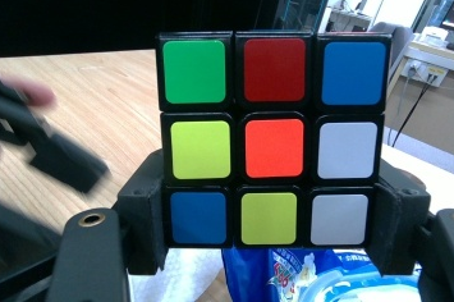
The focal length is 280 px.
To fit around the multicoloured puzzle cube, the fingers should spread 5.6 centimeters.
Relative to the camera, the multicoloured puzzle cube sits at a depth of 6.8 centimeters.
